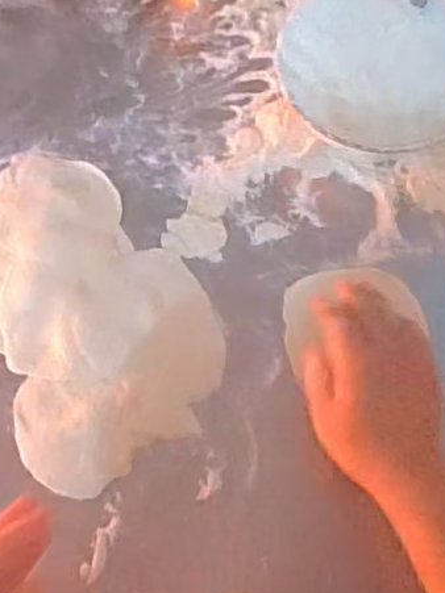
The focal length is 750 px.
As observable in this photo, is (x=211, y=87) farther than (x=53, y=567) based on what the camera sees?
Yes

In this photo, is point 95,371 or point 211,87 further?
point 211,87

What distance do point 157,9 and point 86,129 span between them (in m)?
0.148

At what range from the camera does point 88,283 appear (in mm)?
589

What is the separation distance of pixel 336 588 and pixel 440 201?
12.00 inches

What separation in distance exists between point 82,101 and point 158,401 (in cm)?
28.4

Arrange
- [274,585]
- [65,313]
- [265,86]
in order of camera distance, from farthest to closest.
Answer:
[265,86]
[65,313]
[274,585]

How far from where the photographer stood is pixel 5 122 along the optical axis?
669 millimetres

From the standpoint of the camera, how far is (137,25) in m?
0.705

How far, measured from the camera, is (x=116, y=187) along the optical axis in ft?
2.075

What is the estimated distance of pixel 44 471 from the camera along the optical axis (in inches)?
21.73

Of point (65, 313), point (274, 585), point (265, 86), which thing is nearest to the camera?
point (274, 585)

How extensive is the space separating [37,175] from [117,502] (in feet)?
0.881

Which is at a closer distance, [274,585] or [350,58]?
[274,585]

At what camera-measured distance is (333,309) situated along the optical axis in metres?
0.514

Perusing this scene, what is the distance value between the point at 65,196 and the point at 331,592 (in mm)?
358

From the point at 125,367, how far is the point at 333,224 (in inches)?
7.86

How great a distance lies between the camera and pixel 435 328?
576 mm

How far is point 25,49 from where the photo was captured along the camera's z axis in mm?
699

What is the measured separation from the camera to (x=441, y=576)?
43.5 centimetres

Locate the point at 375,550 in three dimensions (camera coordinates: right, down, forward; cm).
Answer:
(10.3, 16.9, 51.5)

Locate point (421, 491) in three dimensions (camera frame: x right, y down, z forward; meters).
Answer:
(0.120, 0.116, 0.455)

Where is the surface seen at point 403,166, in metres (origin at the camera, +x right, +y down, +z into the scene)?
(0.153, -0.110, 0.619)
